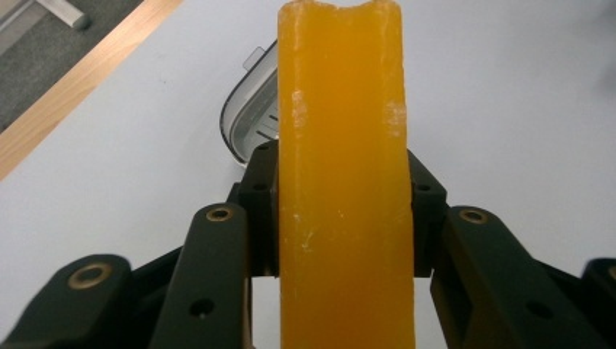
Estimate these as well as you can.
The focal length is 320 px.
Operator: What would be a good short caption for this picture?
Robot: Gripper holding an orange bar
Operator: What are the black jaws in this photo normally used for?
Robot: They are used to grip and hold objects.
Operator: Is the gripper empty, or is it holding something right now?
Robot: It is holding something between its jaws.
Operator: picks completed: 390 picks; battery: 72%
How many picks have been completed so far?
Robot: 390 picks
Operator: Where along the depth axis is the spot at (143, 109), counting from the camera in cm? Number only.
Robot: 29.6
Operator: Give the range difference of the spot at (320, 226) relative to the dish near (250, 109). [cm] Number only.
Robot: -16.0
